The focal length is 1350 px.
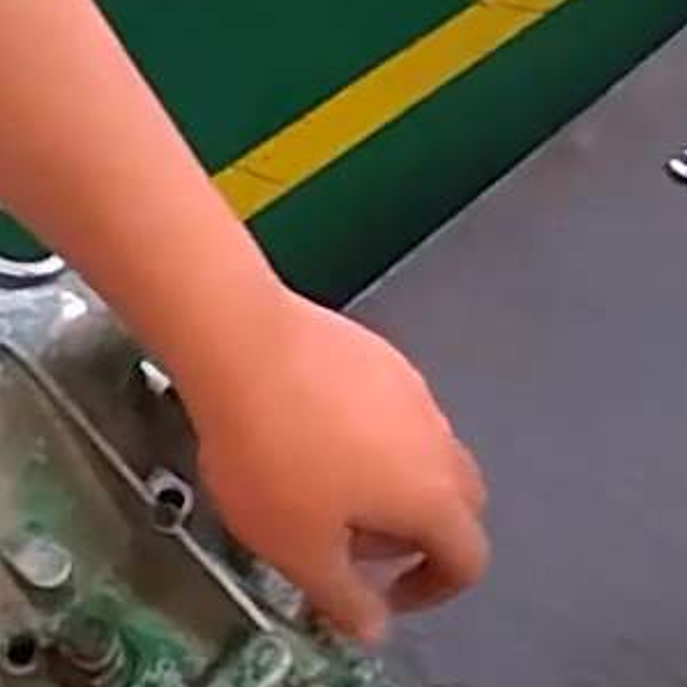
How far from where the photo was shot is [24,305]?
43.7 centimetres

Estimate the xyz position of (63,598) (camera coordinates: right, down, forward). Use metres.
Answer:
(-0.090, 0.082, 0.430)

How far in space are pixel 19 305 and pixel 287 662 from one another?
144 mm

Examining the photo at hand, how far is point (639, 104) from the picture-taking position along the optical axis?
86.0 cm

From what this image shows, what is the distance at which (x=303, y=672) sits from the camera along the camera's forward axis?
1.403ft

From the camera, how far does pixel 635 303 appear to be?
755mm

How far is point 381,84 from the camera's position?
1.825 meters

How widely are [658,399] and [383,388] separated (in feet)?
1.070

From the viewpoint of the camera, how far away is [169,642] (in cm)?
43.4

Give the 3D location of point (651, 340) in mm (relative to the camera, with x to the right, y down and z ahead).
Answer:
(168, -2, 740)

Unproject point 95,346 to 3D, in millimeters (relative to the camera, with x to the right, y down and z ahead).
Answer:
(-82, 1, 444)

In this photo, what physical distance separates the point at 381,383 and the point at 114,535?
0.334 feet

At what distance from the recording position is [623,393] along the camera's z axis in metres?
0.717

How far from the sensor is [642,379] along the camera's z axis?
725 mm

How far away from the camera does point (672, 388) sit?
28.49 inches
